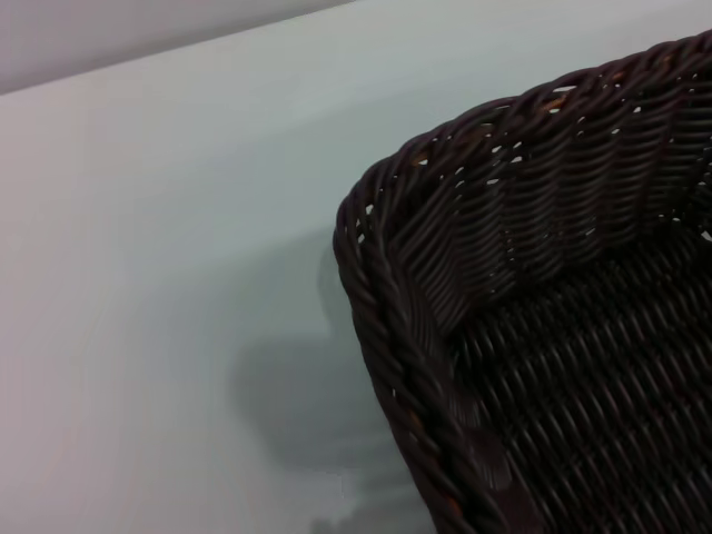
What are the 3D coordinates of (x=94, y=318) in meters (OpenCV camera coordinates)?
(-0.134, 0.026, 0.360)

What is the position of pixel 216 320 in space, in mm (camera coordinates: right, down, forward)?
(-69, 27, 356)

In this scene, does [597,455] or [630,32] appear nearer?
[597,455]

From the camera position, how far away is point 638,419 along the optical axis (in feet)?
1.042

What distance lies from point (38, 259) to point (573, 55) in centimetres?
34.2

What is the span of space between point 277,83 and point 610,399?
0.889ft

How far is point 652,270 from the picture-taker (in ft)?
1.164

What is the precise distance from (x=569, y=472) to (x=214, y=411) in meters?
0.169

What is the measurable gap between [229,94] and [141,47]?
68 millimetres

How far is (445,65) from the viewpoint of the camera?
43.3 cm

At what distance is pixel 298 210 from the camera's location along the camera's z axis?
0.386m

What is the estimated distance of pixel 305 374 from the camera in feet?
1.115

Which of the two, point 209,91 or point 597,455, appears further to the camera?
point 209,91

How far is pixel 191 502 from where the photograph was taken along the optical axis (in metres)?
0.315

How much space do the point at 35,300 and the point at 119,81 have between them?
157 millimetres

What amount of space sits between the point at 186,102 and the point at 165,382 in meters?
0.185

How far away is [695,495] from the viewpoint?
30.2 centimetres

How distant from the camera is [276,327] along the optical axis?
35.2cm

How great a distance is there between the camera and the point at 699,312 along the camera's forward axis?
0.343 m

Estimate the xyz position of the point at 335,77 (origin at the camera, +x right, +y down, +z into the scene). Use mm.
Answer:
(-8, -123, 434)
